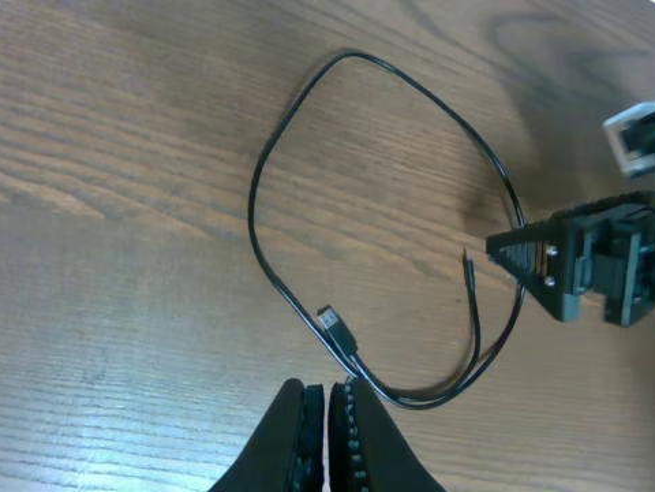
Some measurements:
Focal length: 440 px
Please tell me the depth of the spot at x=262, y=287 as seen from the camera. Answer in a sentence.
The estimated depth of the spot at x=262, y=287 from the camera is 0.341 m.
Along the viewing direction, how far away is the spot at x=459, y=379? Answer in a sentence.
Looking through the camera, the spot at x=459, y=379 is about 0.379 m away.
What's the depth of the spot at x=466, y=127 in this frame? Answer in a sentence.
Relative to the camera, the spot at x=466, y=127 sits at a depth of 0.407 m.
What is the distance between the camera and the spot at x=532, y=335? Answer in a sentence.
From the viewpoint of this photo, the spot at x=532, y=335 is 0.406 m away.
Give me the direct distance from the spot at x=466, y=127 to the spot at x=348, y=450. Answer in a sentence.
The 3D distance between the spot at x=466, y=127 and the spot at x=348, y=450 comes to 0.382 m.
